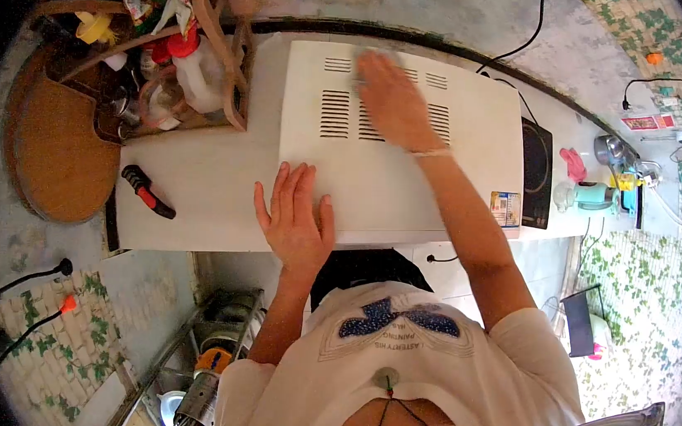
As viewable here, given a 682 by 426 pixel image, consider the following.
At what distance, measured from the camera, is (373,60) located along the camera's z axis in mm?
340

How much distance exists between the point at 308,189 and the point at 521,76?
90.9cm

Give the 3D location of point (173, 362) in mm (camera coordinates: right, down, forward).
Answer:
(-612, 521, 651)

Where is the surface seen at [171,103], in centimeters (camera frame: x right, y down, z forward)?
(-42.8, -27.8, 49.7)

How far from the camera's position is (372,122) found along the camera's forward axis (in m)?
0.35

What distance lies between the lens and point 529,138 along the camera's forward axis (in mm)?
674

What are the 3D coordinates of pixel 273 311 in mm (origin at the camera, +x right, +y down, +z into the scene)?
(-102, 146, 352)

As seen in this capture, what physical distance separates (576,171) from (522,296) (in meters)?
0.95

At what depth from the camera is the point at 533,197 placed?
2.185 feet

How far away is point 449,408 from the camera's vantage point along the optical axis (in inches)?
6.25

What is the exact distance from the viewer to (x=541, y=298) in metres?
1.81

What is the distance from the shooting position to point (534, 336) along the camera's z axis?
194mm

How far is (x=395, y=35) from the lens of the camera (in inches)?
22.82

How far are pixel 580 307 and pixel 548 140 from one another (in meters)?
1.71

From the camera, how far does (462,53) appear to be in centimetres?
61.3

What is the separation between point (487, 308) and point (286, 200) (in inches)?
11.38
